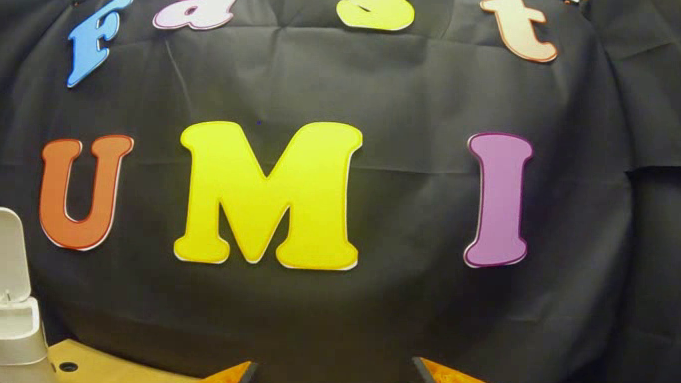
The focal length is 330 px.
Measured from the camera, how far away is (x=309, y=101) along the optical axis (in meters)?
0.621

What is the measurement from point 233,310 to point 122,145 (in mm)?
474

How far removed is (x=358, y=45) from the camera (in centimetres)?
66.4

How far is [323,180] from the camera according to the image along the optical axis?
581mm

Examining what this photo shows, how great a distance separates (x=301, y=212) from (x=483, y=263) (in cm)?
37.0

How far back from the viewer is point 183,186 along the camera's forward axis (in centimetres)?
58.3

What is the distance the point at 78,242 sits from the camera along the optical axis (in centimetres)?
54.3

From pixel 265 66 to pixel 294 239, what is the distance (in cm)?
42.4

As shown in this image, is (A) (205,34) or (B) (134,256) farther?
(A) (205,34)

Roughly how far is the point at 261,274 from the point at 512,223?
50.6 cm

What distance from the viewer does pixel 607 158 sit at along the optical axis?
24.88 inches

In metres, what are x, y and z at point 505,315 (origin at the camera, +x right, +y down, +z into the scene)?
(0.361, 0.294, 0.579)

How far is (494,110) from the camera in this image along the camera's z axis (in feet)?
2.083

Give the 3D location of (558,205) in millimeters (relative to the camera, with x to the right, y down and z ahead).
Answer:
(488, 22, 600)

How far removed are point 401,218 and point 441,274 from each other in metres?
0.147

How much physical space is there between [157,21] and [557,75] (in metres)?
1.087

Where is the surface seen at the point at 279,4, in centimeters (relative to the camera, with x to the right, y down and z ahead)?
(-15.2, -55.3, 68.7)

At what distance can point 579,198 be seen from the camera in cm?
60.5

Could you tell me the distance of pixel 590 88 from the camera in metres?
0.674
